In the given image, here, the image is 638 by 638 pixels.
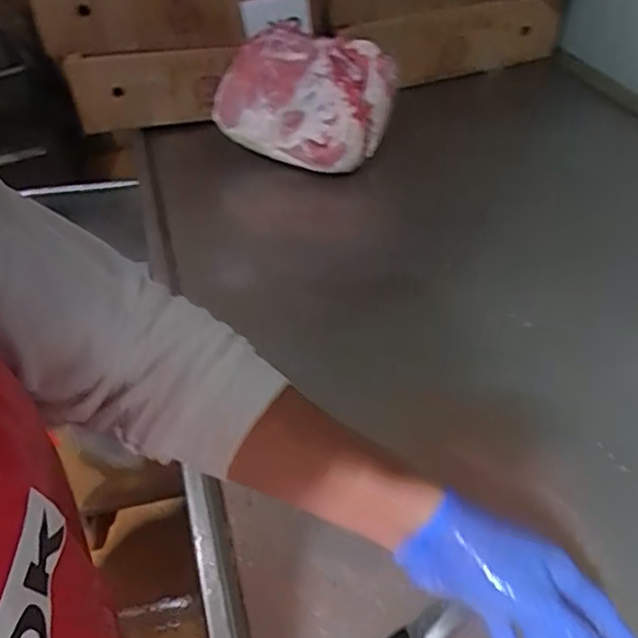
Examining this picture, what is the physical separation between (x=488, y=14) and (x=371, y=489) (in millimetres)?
1348

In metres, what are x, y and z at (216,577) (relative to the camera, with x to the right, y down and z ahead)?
(-0.110, 0.275, 0.660)

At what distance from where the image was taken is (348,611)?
25.24 inches

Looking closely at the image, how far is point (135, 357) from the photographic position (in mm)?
406

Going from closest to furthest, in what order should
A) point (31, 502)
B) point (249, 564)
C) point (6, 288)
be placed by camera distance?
point (31, 502), point (6, 288), point (249, 564)

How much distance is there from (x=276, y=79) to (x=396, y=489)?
97.0 cm

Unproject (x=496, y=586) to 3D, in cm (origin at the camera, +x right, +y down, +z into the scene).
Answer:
(11.2, 16.8, 39.0)

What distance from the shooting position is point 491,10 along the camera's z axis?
141.8 cm

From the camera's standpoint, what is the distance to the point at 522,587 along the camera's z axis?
389mm

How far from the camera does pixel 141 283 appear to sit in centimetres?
42.3

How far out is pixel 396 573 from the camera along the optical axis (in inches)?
25.97

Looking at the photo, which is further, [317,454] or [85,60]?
[85,60]

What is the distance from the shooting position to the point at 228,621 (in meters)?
0.63

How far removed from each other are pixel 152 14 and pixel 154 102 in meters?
0.42

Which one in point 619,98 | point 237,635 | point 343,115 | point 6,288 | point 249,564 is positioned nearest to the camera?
point 6,288

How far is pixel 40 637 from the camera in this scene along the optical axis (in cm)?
27.7

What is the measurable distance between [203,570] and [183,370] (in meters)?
0.34

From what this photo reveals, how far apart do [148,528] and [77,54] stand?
3.769ft

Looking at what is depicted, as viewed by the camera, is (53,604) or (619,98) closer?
(53,604)

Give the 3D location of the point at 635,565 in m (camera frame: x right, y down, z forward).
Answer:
(0.623, 0.484, 1.218)

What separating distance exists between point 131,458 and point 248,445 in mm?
1240

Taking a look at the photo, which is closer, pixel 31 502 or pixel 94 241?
pixel 31 502

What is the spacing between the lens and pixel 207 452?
0.43 metres
